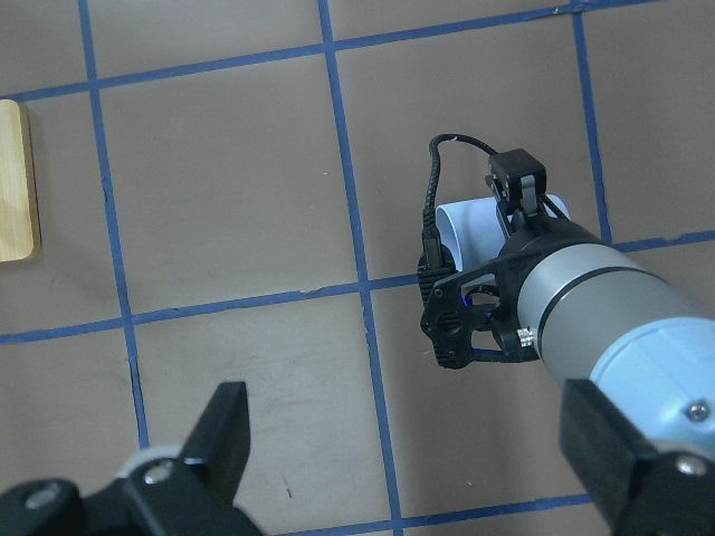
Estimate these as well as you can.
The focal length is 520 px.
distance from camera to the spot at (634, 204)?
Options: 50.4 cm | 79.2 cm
50.4 cm
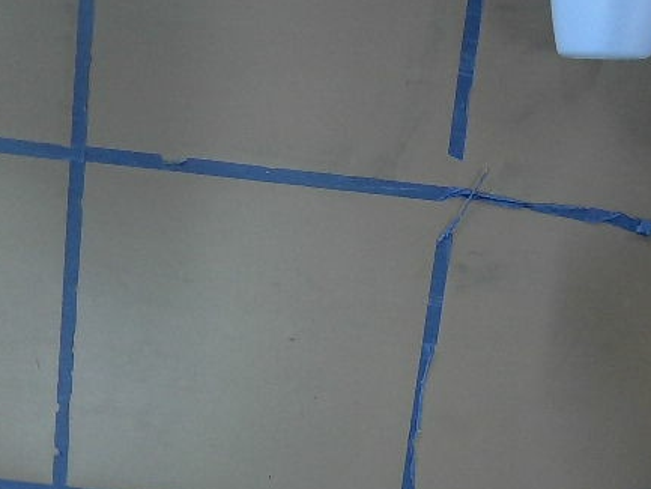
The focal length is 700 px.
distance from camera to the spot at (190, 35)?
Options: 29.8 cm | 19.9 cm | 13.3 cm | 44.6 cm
44.6 cm
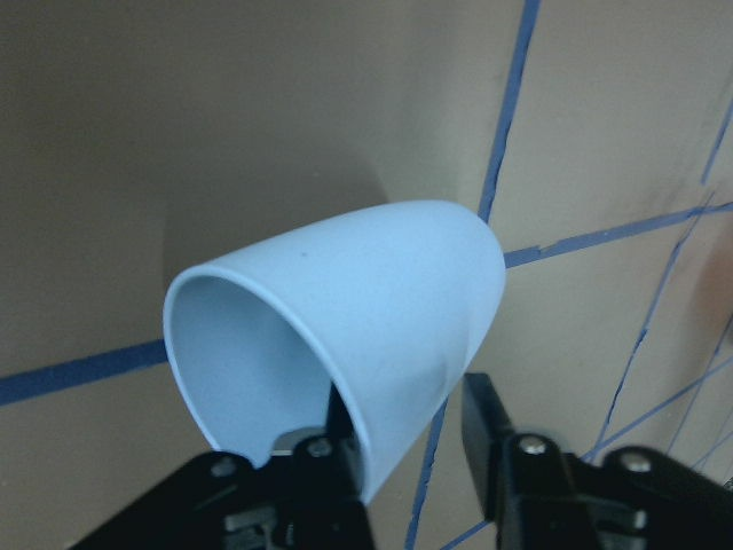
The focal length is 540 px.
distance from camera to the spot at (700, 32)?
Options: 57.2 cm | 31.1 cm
31.1 cm
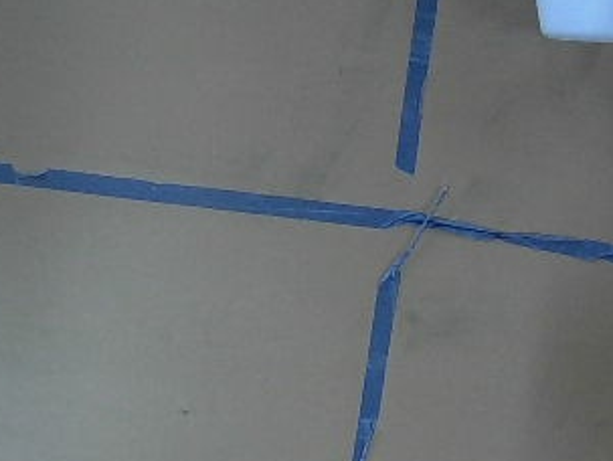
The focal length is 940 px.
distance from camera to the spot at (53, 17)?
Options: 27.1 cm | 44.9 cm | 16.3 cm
44.9 cm
